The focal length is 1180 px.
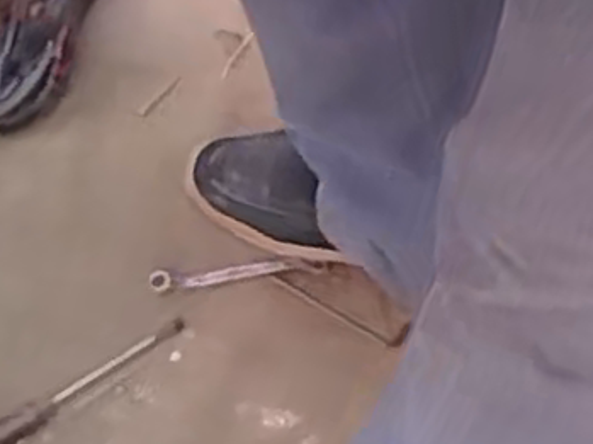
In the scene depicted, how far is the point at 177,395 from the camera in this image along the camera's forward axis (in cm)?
85.7

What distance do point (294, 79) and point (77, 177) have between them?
28.9 cm

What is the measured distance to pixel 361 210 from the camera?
84.3 centimetres

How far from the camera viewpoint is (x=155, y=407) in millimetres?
851

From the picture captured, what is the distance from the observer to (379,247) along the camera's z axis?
0.855 metres

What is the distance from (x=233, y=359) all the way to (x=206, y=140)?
183 mm

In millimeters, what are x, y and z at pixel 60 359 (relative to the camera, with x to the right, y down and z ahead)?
(-171, 100, 845)

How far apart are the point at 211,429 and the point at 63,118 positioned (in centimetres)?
27.1

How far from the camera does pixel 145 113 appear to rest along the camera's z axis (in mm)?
938

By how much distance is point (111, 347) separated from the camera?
861 mm

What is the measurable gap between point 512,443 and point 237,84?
0.536 metres

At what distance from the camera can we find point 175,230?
2.983 feet

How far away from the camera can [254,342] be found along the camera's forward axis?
886 mm

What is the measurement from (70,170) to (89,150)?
0.94 inches

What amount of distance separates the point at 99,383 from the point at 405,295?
0.235 meters

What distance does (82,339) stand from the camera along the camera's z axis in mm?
857

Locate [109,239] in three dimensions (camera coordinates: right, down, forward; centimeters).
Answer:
(-14.2, 1.3, 89.3)

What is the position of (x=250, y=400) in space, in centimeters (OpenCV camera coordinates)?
(-3.4, 13.2, 86.4)
